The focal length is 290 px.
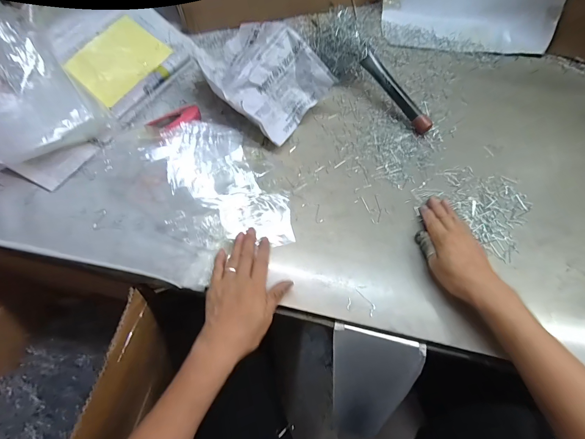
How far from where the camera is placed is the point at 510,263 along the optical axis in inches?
16.33

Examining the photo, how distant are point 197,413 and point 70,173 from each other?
423 mm

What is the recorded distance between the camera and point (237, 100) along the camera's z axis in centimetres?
49.6

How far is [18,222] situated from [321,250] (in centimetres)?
45.2

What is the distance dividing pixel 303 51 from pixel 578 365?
58.1 cm

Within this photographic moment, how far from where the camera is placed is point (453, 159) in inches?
20.15

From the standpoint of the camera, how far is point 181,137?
50.1 centimetres

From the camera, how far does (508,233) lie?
0.438 m

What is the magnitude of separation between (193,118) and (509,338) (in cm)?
57.1

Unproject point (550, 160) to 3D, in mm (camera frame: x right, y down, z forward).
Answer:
(462, -106, 513)

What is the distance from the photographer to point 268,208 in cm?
45.0

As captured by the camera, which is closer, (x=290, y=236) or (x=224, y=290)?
(x=224, y=290)

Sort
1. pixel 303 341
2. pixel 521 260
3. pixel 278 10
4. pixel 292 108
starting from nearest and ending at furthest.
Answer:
pixel 521 260, pixel 292 108, pixel 278 10, pixel 303 341

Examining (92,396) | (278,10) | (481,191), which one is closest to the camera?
(92,396)

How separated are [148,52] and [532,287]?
798mm

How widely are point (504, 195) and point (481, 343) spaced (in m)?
0.255

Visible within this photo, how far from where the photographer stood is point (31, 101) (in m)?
0.481

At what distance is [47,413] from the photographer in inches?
21.02

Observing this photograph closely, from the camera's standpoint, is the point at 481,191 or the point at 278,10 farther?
the point at 278,10

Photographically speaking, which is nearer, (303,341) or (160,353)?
(160,353)

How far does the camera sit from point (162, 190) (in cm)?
46.0

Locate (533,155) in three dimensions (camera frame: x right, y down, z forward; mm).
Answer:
(432, -115, 513)

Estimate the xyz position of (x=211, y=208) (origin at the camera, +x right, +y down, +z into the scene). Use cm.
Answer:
(-12.6, -1.7, 44.2)
